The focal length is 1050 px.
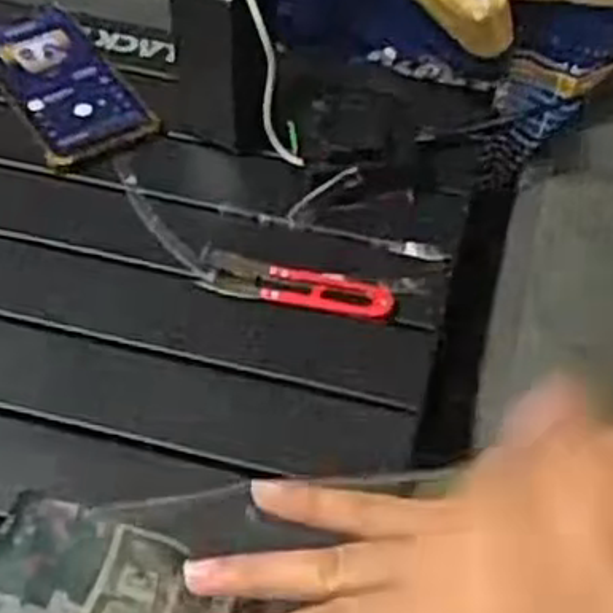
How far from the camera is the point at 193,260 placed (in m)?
0.66

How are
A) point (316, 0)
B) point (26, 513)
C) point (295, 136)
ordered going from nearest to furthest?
point (26, 513)
point (295, 136)
point (316, 0)

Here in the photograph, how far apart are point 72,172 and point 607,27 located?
1.283 ft

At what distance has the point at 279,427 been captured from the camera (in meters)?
0.58

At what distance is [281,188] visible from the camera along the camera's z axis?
67.7cm

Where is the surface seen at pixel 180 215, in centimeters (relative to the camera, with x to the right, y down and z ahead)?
(-8.1, -5.9, 67.5)

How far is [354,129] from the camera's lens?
26.76 inches

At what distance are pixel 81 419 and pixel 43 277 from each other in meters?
0.11

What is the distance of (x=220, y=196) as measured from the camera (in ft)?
2.24

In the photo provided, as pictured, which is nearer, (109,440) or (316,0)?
(109,440)

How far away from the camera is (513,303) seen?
27.16 inches

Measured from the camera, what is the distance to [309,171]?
2.206ft

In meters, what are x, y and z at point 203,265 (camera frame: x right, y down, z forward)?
(-0.064, -0.026, 0.652)

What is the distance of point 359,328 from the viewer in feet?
2.06

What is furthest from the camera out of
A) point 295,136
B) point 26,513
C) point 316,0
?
point 316,0

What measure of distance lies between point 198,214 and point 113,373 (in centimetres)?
13.2

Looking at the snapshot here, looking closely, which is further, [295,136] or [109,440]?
[295,136]

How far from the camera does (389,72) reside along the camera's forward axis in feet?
2.58

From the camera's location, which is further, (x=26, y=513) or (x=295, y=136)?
(x=295, y=136)

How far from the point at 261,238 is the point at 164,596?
0.25 m

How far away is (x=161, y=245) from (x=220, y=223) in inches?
1.59

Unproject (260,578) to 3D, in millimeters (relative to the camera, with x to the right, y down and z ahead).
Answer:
(-14, 85, 340)

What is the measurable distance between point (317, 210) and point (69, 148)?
6.89 inches
